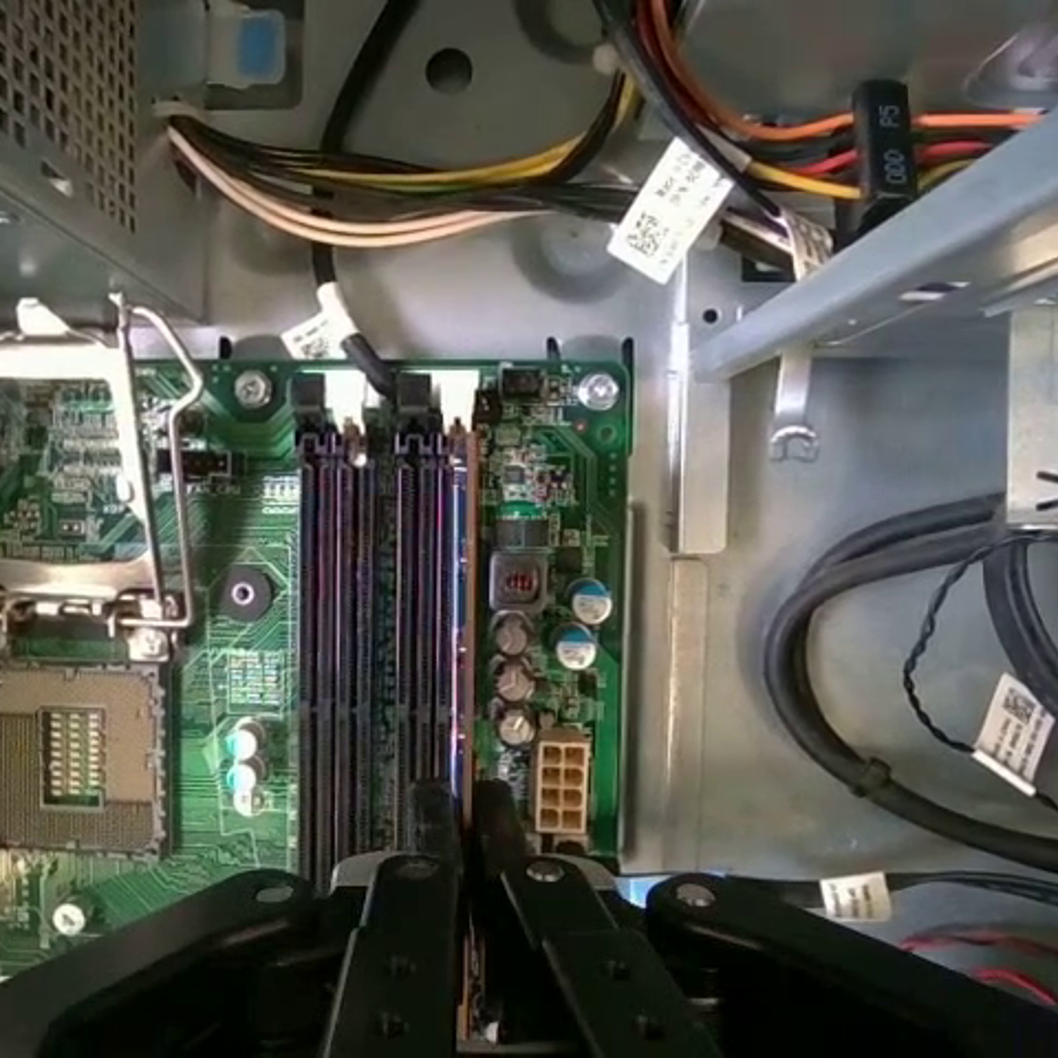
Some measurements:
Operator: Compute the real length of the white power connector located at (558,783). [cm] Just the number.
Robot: 2.2
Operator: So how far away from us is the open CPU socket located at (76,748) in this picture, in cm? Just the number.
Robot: 18.9
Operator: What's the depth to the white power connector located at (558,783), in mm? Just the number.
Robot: 172
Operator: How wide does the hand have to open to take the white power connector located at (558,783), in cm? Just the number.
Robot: 1.1
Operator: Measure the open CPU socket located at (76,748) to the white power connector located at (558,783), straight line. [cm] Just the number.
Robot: 10.4
